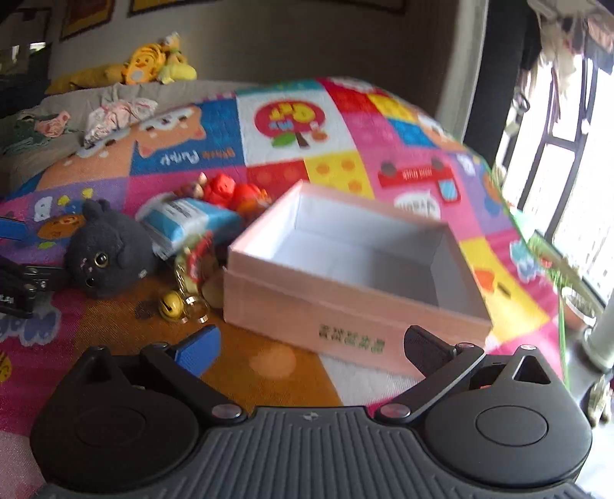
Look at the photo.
Relative to the camera, is the blue tissue pack @ column 192, row 223 farther off than the surface at column 194, row 134? Yes or no?
No.
Depth of the surface at column 81, row 172 from the viewer in inches? Tell me briefly.
13.9 inches, roughly.
Please compare the surface at column 179, row 95 and the surface at column 454, row 81 and say which is nearer to the camera. Answer in a sentence.
I'd say the surface at column 454, row 81.
Could you estimate how far the surface at column 359, row 94 is from the camera in inches? Tell me briefly.
Maybe 22.6 inches.
What depth would a depth sensor at the camera report for the surface at column 143, row 93 in inches? Tell me briefly.
Around 42.5 inches.
Check: the surface at column 457, row 242 nearer than 8 inches to camera? Yes or no?
No.
